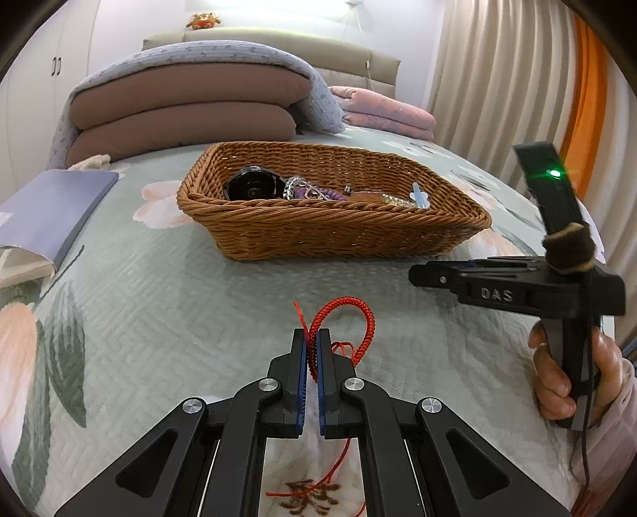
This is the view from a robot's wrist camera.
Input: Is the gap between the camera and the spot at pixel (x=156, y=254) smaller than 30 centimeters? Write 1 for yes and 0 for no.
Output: 1
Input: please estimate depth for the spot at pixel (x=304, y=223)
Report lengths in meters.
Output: The camera is 0.154 meters from the spot at pixel (x=304, y=223).
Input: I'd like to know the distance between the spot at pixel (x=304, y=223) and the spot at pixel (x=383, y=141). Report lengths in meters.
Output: That's roughly 0.854 meters.
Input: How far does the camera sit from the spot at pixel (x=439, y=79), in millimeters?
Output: Depth: 1483 millimeters.
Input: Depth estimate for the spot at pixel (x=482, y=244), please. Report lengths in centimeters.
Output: The camera is 29.0 centimeters from the spot at pixel (x=482, y=244).
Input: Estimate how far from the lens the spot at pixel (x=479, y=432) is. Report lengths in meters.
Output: Close to 0.104 meters.
